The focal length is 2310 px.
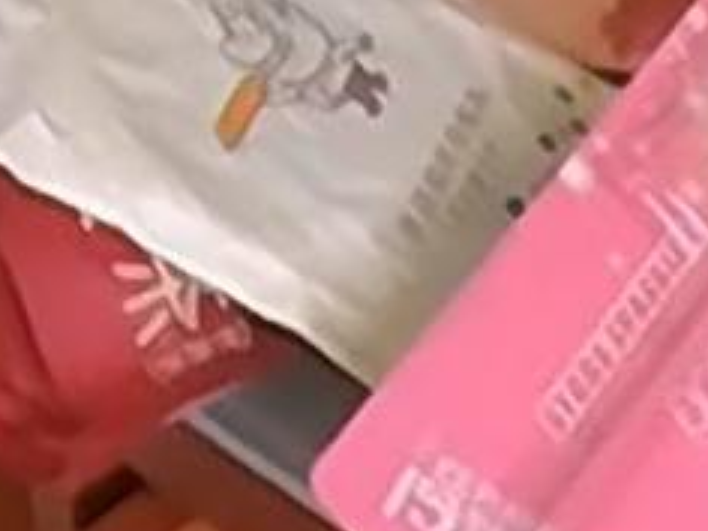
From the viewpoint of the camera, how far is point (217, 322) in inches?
18.52

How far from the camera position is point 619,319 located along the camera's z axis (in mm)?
466

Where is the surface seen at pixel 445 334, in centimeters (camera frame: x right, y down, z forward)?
(1.7, 1.3, 44.1)

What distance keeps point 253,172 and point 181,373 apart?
43mm

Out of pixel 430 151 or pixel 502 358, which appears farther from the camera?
pixel 430 151

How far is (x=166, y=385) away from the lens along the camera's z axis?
465mm

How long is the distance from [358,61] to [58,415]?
104 mm

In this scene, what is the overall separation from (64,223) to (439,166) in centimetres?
8.5

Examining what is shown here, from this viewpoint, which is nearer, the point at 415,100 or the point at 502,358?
the point at 502,358

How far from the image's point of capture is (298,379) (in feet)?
1.57

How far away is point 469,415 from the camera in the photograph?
1.426 feet

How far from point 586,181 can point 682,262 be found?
0.086 ft

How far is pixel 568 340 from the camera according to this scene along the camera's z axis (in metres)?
0.46

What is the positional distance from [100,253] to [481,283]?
2.97 inches

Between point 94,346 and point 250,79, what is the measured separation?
0.225 feet

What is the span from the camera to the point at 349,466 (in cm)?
41.8

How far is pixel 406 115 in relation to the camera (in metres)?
0.50

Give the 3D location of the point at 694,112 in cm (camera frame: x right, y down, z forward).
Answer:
(7.3, -3.3, 50.4)

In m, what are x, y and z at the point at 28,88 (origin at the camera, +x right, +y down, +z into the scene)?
(-0.065, -0.036, 0.459)

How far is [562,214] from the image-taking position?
46.9cm
